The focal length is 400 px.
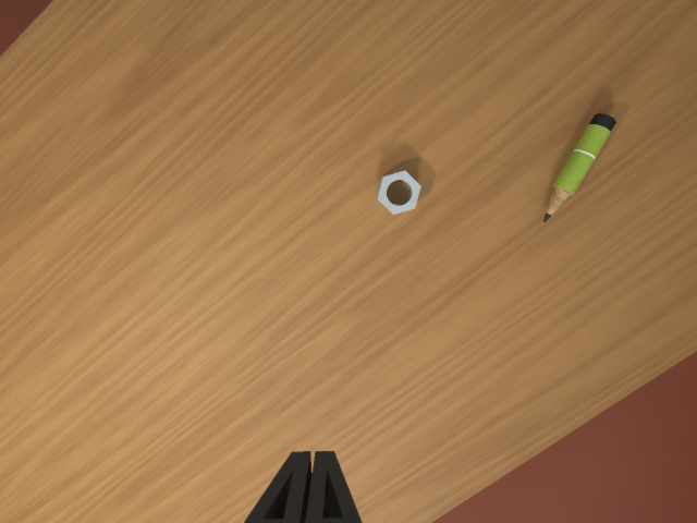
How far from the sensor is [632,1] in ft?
1.034

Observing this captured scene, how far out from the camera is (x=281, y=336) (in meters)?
0.380

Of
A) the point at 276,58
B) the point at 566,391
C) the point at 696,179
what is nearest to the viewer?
the point at 276,58

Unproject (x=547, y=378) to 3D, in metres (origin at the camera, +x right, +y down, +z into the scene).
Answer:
(0.192, 0.113, 0.390)

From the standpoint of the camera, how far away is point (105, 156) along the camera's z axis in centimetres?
34.2

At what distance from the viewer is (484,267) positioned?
365 mm

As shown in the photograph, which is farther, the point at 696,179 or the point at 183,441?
the point at 183,441

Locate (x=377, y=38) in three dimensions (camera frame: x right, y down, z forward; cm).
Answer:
(2.3, -17.7, 32.1)

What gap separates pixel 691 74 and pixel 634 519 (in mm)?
1878

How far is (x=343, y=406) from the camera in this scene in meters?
0.397

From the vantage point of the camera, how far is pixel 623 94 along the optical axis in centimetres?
33.1

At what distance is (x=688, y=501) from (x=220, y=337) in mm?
2022

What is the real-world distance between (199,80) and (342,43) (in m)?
0.119

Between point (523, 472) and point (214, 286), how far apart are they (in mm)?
1582

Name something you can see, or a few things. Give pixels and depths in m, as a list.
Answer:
- nut (410,198): 0.335 m
- marker (579,160): 0.327 m

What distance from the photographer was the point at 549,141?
33.9 centimetres

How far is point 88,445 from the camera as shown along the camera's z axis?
40.7cm

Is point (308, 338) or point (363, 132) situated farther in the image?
point (308, 338)
